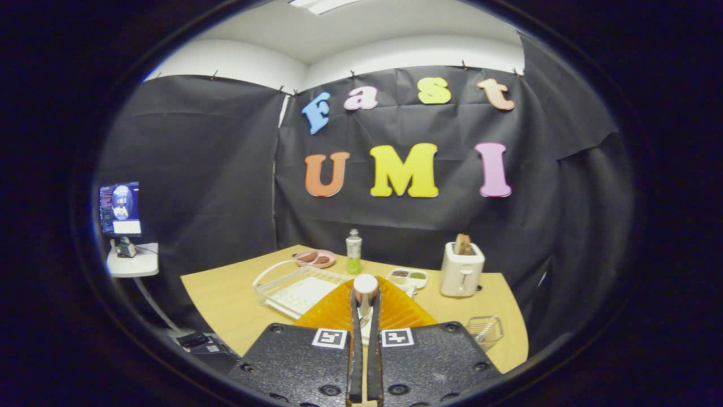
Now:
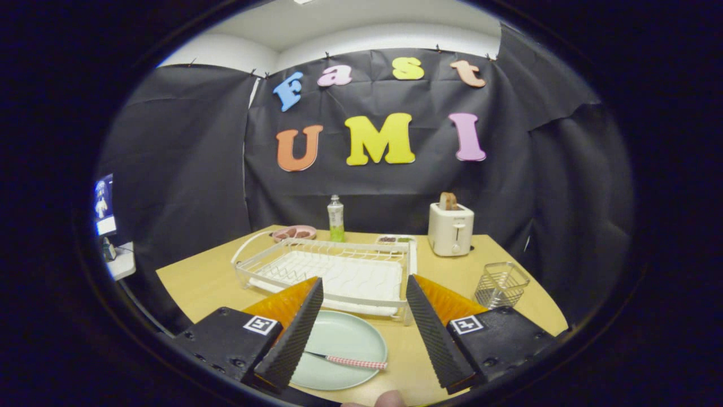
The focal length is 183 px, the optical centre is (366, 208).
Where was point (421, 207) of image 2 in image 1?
[440, 242]
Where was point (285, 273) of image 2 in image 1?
[298, 302]
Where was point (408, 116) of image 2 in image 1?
[433, 147]
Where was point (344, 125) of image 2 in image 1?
[369, 154]
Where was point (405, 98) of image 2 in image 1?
[431, 125]
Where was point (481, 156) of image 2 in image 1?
[506, 191]
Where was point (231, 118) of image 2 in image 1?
[260, 138]
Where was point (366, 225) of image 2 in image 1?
[385, 255]
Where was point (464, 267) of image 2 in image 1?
[464, 307]
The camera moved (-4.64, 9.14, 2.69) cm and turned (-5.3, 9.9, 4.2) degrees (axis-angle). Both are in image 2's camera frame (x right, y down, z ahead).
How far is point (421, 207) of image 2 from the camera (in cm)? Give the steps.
In image 1: (440, 242)
Lens distortion: too large to triangulate
Estimated depth: about 86.4 cm
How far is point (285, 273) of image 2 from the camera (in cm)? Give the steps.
In image 1: (298, 302)
Lens distortion: too large to triangulate
Estimated depth: about 40.3 cm
